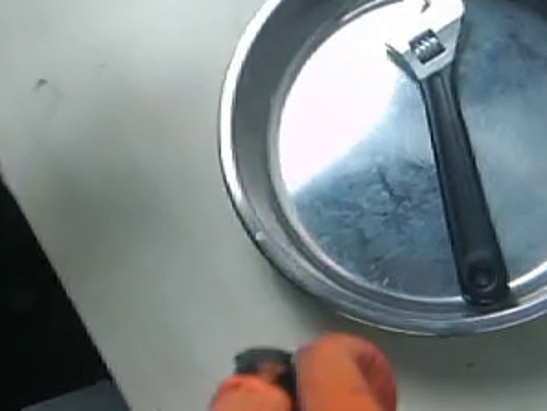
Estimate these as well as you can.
<question>Please give distance of the bowl at pixel <249, 211> from the wrench at pixel <450, 153>.
A. 54.0 cm
B. 5.1 cm
C. 24.6 cm
D. 11.2 cm</question>
<answer>D</answer>
<question>Please verify whether the lens is less than 21 cm from the bowl at pixel <249, 211>.
A. Yes
B. No</question>
<answer>B</answer>
<question>Depth of the surface at <203, 262> from the viewer?
A. 51.6 cm
B. 95.2 cm</question>
<answer>A</answer>
<question>Is it the wrench at pixel <450, 153> or the surface at <139, 78> that's closer to the camera?
A. the wrench at pixel <450, 153>
B. the surface at <139, 78></question>
<answer>A</answer>
